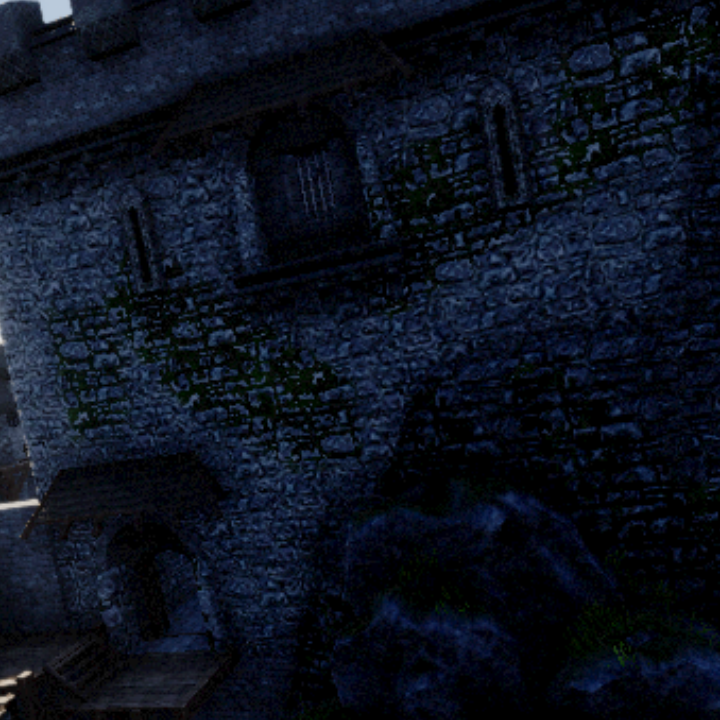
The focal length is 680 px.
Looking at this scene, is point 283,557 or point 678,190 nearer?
point 678,190

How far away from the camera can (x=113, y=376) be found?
18.4 m

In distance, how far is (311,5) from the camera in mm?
16046

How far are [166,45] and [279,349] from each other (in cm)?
773

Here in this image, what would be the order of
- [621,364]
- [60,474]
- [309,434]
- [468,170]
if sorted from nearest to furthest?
[621,364]
[468,170]
[309,434]
[60,474]

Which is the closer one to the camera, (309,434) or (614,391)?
(614,391)

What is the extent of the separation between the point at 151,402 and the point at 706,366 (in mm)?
13377

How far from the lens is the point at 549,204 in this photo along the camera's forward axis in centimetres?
1536

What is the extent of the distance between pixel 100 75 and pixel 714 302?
15298 millimetres

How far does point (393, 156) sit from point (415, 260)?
7.90 feet

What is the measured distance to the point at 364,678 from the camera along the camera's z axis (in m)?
13.6

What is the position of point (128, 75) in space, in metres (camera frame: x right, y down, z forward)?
(-5.72, -6.91, 17.28)

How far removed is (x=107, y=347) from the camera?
18375 millimetres

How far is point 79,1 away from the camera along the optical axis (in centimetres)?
1691

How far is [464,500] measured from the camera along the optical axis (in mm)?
13868

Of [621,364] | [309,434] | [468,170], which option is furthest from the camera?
[309,434]

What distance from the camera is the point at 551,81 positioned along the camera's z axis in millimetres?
15233

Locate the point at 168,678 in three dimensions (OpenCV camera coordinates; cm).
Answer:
(-493, 823, 1668)

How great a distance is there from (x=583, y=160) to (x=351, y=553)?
984cm

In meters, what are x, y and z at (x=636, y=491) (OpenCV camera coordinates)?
(5.84, 2.85, 14.39)

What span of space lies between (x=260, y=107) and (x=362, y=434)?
7850 mm

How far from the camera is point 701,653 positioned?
11.4 metres

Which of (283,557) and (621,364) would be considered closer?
(621,364)
